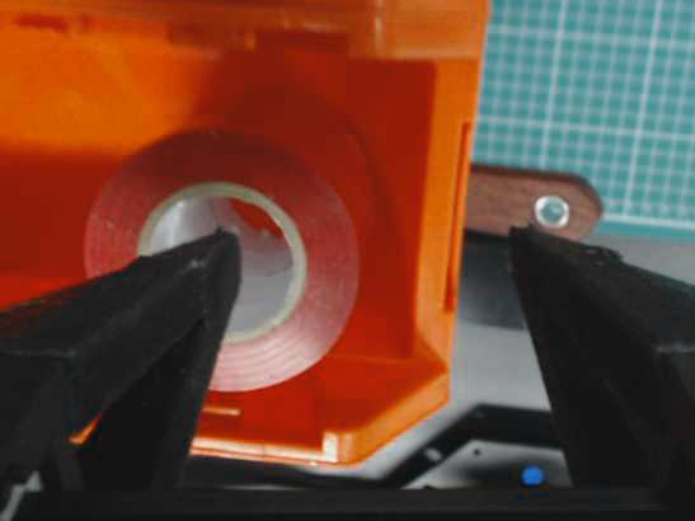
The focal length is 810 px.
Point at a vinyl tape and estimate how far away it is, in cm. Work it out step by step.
Pixel: (175, 189)
Endpoints: (131, 157), (332, 344)
Span in the image = √((332 − 131)² + (344 − 157)²) = 275 px
Actual span ≈ 6.2 cm
Depth = focal length × actual span / span in the image = 810 × 6.2 / 275 = 18.3 cm
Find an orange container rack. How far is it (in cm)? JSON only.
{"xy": [320, 32], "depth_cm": 17.8}
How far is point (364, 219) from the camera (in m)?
0.238
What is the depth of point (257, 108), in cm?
23.9
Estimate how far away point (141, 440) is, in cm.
12.7
